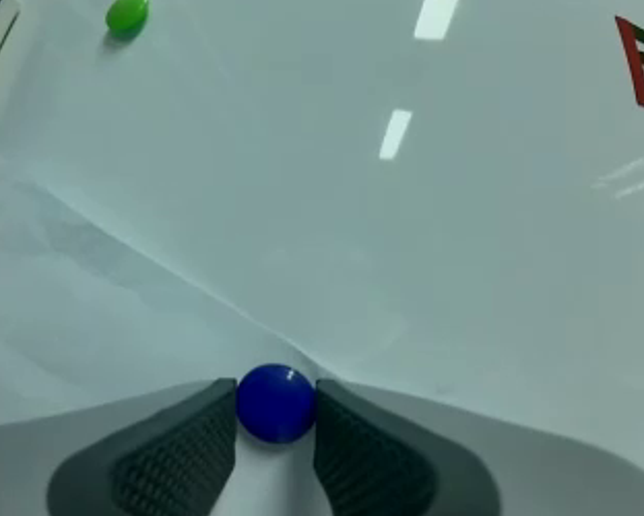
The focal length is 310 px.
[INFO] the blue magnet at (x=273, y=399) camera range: 4.3 inches
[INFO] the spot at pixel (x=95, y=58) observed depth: 5.1 inches
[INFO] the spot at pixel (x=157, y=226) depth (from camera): 4.7 inches
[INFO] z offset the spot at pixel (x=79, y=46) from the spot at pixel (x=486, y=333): 0.9 inches
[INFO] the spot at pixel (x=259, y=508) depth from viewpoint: 4.3 inches
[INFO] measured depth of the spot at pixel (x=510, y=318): 4.3 inches
